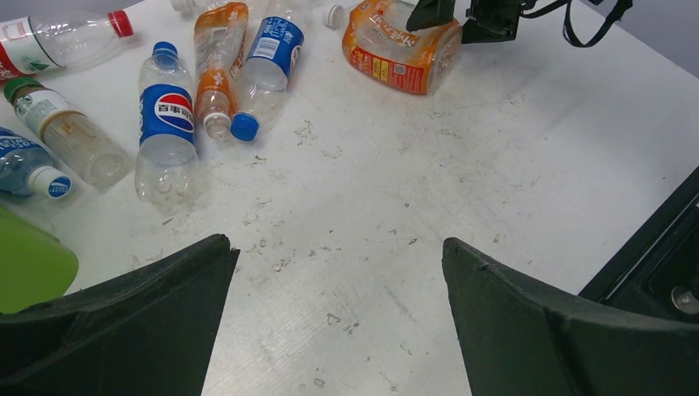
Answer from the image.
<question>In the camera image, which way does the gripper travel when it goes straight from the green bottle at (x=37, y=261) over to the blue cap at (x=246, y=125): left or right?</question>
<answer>right</answer>
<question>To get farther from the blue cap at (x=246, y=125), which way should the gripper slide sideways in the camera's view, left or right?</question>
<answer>right</answer>
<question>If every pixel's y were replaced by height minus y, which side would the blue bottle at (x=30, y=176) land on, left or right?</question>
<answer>left</answer>
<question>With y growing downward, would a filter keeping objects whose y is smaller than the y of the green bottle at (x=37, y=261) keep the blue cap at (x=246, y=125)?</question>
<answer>yes</answer>
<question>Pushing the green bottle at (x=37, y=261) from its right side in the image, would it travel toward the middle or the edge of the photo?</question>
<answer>the edge</answer>
